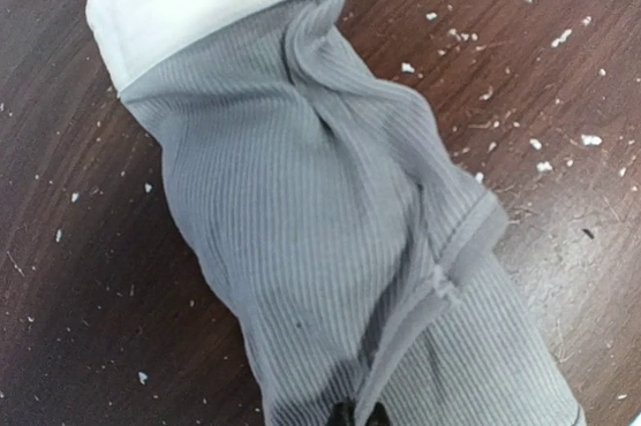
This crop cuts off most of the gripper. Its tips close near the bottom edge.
* **jaw tips to the cloth at <332, 221> forward along the approach axis (meters):** 0.017
* **lateral move to align with the cloth at <332, 221> (meters):** left: 0.006
* **the cloth at <332, 221> up/down offset (gripper frame) (meters):** up: 0.049
